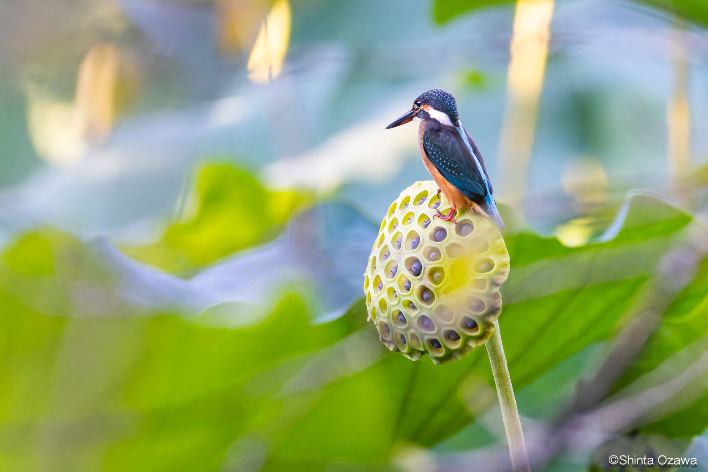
The distance between the camera and the kingfisher at pixel x=451, y=156 comes out to 63 cm.
The distance between the lens and the lotus seed pod at pixel x=435, y=277 is 59 cm.
The range from the camera to the point at x=645, y=364 is 82 cm.
